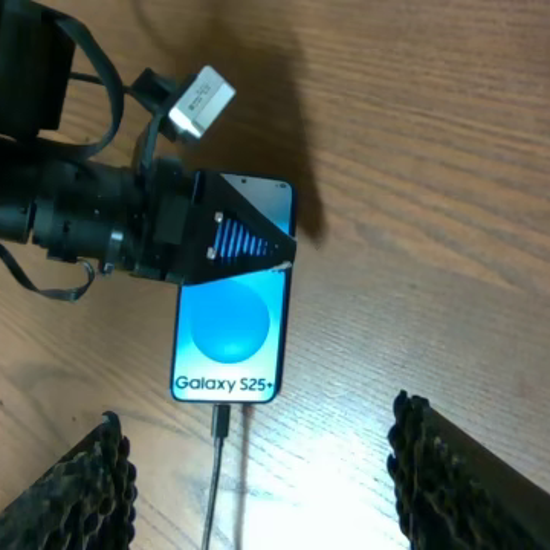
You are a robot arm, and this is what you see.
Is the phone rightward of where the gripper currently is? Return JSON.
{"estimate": false}
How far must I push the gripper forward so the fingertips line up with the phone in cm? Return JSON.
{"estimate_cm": 21.0}
